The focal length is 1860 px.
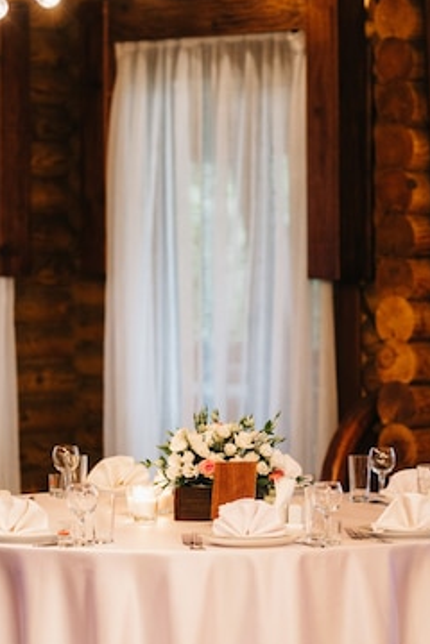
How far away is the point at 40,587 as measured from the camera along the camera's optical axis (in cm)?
473

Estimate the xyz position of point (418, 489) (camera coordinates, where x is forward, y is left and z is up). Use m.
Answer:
(5.43, -0.59, -0.49)

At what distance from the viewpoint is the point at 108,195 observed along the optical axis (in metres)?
8.51

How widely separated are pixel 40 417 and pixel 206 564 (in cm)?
415

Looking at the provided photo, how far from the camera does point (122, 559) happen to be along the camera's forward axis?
15.3 feet

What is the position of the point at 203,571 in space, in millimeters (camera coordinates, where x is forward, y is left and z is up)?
(4641, 29, -625)

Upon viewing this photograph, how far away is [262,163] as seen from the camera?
822 centimetres

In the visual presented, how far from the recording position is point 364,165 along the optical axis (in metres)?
8.00

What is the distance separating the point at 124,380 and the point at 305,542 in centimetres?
372

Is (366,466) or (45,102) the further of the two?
(45,102)

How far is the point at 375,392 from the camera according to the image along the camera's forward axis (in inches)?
311

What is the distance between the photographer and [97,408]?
344 inches

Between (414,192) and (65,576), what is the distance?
3.19 m

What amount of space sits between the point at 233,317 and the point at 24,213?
106 centimetres

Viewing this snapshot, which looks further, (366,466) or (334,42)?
(334,42)

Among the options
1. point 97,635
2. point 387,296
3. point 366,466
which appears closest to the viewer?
point 97,635

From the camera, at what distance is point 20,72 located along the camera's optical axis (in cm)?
839

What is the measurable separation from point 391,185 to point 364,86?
73 centimetres

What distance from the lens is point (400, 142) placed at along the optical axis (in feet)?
24.3

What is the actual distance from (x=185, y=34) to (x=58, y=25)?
0.72 m

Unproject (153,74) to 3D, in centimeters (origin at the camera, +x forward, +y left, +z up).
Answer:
(841, 28, 111)

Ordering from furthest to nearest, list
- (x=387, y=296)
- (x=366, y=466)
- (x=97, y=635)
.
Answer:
(x=387, y=296)
(x=366, y=466)
(x=97, y=635)

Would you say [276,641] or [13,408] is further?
[13,408]
